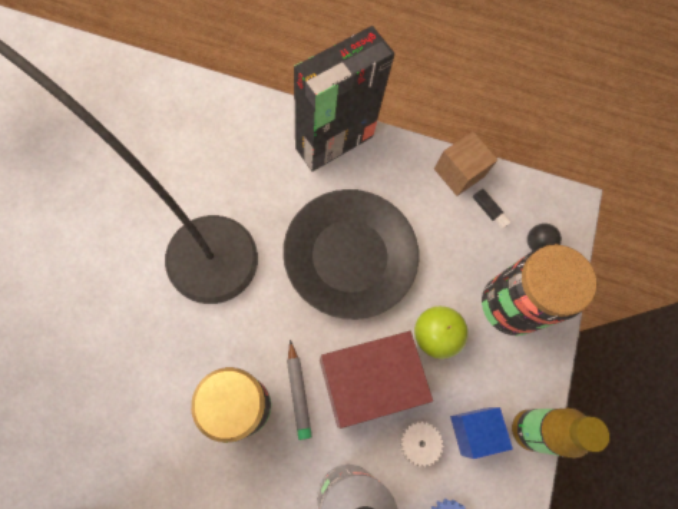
Question: How far away does the ball located at (543, 237) sit from the point where this was shot? Roughly is fine.
Answer: About 613 millimeters

Question: How far away from the viewer does the can located at (230, 405) sit? Roughly is fine.
Answer: About 448 millimeters

Question: Now determine: the plate located at (350, 254) or the spot at (565, 432), which is farther from the camera?
Answer: The plate located at (350, 254)

